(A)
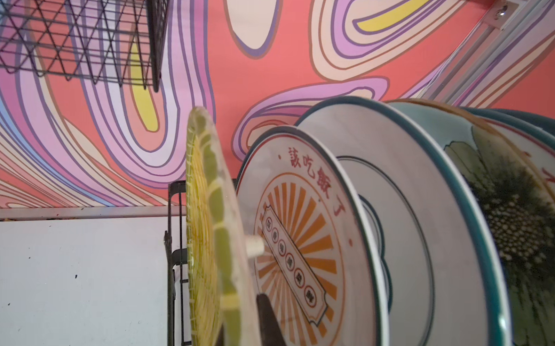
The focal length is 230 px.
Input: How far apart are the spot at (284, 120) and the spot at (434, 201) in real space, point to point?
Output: 332 mm
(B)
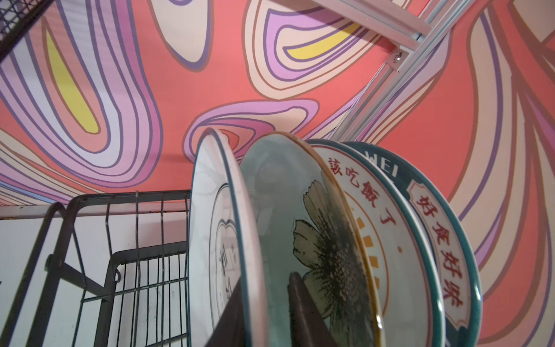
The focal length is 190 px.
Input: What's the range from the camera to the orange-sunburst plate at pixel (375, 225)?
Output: 135 mm
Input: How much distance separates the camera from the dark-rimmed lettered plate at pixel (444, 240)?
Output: 127 mm
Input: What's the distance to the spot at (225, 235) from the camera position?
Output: 153 mm
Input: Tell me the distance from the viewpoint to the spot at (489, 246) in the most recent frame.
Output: 228 mm
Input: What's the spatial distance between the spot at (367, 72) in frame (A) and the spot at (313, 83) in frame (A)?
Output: 86 mm
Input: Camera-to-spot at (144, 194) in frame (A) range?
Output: 457 mm
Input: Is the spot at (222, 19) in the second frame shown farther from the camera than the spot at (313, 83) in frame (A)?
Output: Nope
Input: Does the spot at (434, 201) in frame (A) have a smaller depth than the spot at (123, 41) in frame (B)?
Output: Yep
